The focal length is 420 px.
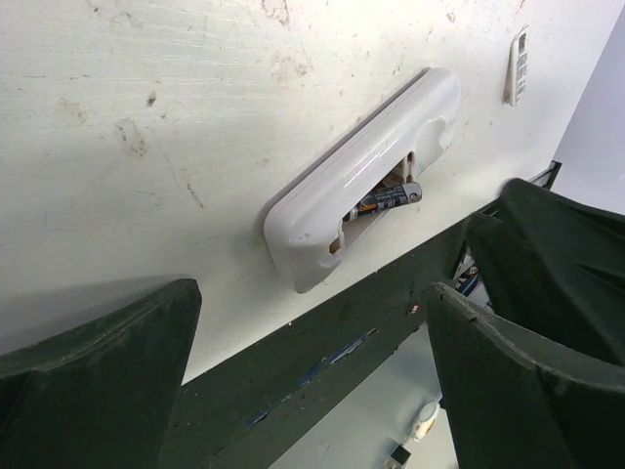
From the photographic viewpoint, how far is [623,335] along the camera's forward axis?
12.7cm

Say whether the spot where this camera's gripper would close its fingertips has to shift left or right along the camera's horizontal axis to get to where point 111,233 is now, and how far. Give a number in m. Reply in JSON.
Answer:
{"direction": "left", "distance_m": 0.056}

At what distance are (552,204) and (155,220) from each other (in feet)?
0.455

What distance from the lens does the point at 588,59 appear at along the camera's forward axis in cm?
51.3

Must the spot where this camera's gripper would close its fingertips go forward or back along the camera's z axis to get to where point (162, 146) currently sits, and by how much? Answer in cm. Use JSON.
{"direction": "back", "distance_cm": 3.0}

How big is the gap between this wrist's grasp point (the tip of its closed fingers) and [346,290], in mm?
116

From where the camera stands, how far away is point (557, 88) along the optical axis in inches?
17.97

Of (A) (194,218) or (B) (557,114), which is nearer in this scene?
(A) (194,218)

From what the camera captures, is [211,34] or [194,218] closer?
[211,34]

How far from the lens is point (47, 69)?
0.297ft

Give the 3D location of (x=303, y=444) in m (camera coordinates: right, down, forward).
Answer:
(-0.007, 0.165, 0.330)

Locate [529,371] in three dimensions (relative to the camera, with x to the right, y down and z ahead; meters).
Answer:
(0.038, 0.024, 0.072)

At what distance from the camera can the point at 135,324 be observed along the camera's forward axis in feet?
0.333

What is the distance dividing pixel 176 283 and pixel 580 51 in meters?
0.525

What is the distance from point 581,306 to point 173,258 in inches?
5.25

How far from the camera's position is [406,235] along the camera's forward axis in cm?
30.1

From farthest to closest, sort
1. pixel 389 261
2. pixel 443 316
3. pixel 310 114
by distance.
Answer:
pixel 389 261
pixel 310 114
pixel 443 316

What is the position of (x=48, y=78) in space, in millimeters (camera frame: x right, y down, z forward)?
(-56, -33, 91)

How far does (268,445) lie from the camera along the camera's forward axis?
10.76 inches

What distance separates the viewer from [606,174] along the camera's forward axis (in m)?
0.663

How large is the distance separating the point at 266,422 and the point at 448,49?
0.776 feet

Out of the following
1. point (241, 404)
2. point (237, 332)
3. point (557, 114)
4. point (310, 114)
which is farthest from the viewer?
point (557, 114)

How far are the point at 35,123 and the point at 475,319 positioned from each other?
0.110 meters

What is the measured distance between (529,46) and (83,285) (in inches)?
13.77

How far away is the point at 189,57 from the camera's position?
0.114 metres

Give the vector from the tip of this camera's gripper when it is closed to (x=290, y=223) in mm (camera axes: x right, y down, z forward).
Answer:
(-8, -23, 11)
